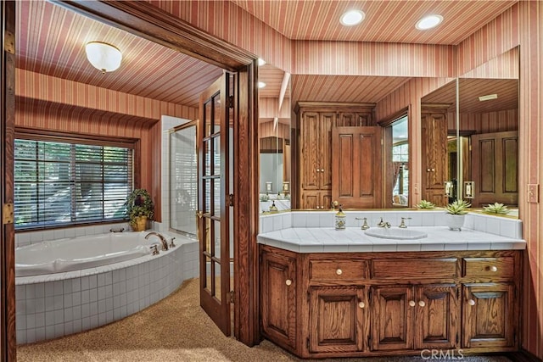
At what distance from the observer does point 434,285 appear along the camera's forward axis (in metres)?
1.78

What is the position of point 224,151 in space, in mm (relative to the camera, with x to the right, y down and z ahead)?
(-357, -225, 2123)

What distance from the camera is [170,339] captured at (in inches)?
83.0

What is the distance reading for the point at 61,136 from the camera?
3355mm

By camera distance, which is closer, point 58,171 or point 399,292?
point 399,292

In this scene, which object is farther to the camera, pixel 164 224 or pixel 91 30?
pixel 164 224

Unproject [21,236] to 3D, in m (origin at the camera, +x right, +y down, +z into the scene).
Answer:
(-2.70, 0.61, 3.03)

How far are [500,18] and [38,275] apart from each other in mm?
3963

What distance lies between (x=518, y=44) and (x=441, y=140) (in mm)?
803

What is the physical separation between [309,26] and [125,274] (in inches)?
100

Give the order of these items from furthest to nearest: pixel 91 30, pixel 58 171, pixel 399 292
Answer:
pixel 58 171 → pixel 91 30 → pixel 399 292

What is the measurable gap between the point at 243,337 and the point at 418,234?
1.49 metres

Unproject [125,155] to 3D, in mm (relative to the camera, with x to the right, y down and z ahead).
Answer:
(-2041, -355, 3906)

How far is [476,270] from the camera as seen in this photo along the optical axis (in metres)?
1.79

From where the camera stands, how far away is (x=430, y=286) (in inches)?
70.1

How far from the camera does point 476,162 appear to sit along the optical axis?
7.41 ft

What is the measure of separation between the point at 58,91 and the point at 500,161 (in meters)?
4.15

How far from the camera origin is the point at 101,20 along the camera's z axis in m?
1.46

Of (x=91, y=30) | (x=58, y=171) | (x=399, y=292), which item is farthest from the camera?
(x=58, y=171)

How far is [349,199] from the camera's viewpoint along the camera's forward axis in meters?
2.42

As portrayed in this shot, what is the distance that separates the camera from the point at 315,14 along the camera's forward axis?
2014mm

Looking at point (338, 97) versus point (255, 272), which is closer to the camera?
point (255, 272)

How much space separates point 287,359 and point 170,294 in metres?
1.55
